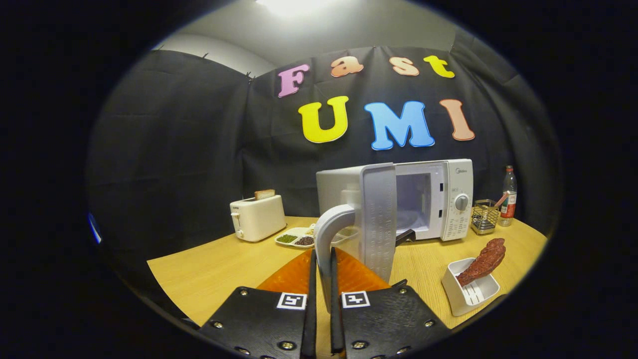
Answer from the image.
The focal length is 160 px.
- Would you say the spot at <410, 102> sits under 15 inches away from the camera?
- no
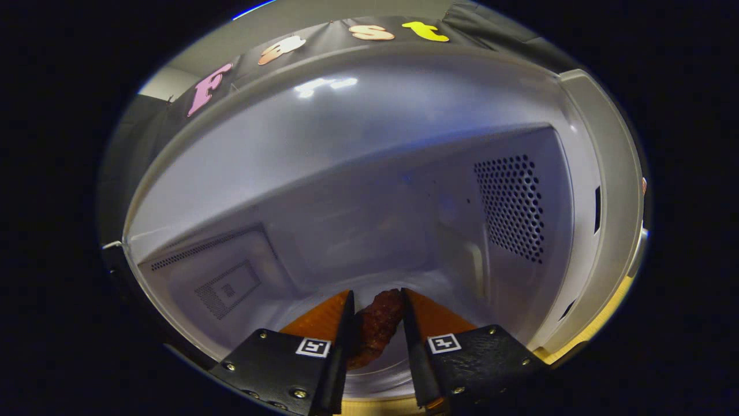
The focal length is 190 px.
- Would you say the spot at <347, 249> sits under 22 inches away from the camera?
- yes
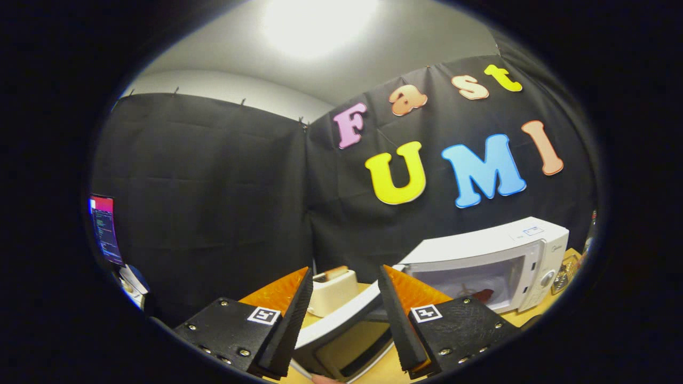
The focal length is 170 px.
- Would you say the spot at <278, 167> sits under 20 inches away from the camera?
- no
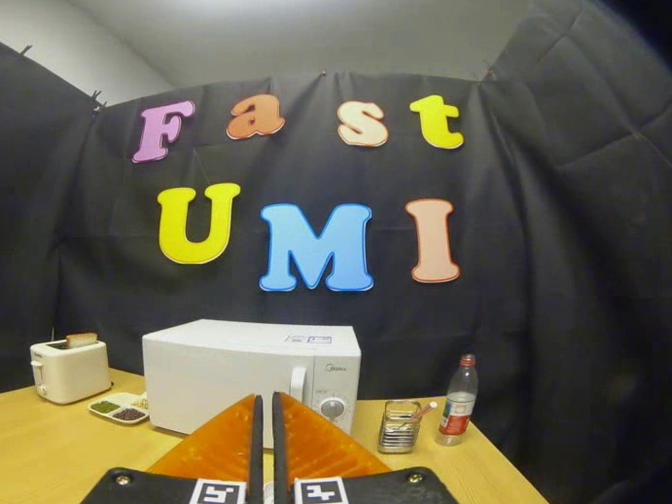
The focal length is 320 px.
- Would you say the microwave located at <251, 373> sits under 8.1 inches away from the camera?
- no
